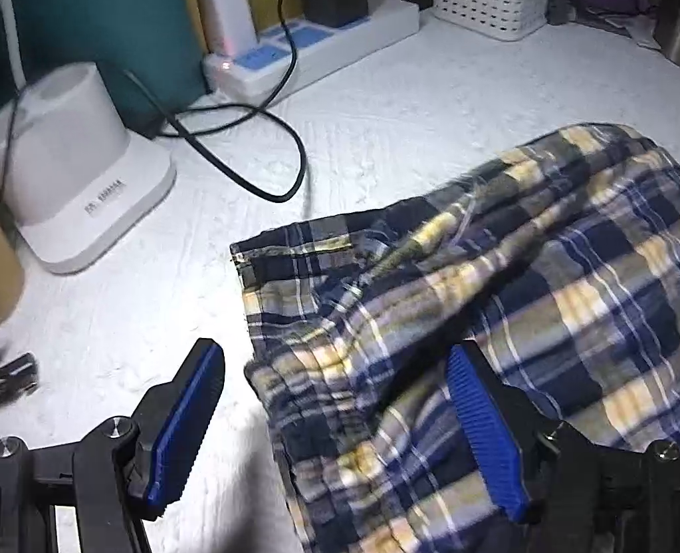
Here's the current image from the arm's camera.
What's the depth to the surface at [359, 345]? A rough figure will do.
about 11 cm
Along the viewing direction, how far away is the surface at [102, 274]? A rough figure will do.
about 19 cm
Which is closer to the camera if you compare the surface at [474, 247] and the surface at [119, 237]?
the surface at [474, 247]
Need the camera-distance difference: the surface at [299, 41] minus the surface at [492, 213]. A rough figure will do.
about 14 cm
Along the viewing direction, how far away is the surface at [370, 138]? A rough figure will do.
about 24 cm
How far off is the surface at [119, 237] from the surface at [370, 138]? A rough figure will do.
about 16 cm
